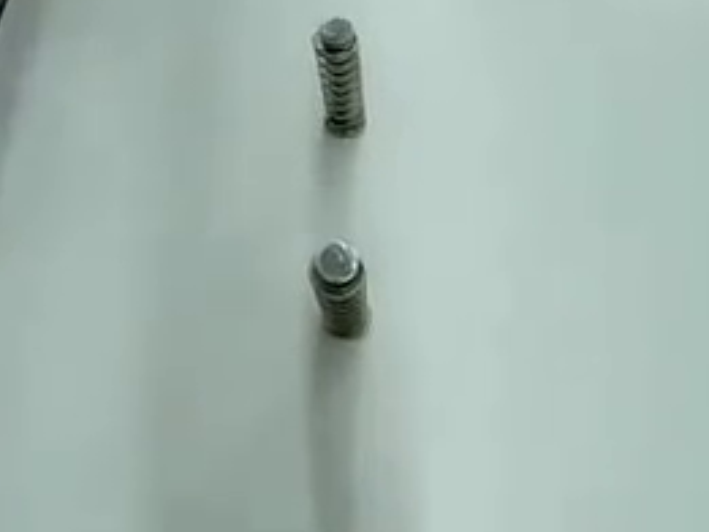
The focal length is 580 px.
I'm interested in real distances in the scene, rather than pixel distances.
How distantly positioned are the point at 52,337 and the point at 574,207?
0.713ft

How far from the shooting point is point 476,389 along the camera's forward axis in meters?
0.199

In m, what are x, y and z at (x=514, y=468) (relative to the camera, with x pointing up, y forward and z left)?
(-0.070, 0.189, -0.057)

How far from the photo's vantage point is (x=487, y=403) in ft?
0.647

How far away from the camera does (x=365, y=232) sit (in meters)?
0.220

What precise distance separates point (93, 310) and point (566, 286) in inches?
7.28

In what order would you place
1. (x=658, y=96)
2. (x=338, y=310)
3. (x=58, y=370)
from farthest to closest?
1. (x=658, y=96)
2. (x=58, y=370)
3. (x=338, y=310)

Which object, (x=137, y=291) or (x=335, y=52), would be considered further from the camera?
(x=137, y=291)

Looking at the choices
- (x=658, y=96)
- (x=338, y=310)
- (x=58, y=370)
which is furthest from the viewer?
(x=658, y=96)

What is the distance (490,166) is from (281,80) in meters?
0.098

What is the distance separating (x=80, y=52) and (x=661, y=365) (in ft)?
0.996

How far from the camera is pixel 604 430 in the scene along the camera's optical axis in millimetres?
192

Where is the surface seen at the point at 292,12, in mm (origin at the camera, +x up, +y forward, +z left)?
(124, 259, 28)

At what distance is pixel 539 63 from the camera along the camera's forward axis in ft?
0.807

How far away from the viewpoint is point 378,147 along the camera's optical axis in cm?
23.2

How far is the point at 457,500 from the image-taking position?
186 millimetres

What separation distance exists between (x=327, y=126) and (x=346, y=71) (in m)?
0.041

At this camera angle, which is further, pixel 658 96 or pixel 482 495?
pixel 658 96

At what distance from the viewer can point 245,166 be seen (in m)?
0.231

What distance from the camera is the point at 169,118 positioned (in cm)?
24.1

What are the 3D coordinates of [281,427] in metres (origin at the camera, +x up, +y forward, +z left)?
(-0.057, 0.196, 0.026)

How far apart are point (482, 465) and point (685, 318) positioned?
0.103 metres

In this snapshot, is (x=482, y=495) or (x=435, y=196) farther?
(x=435, y=196)
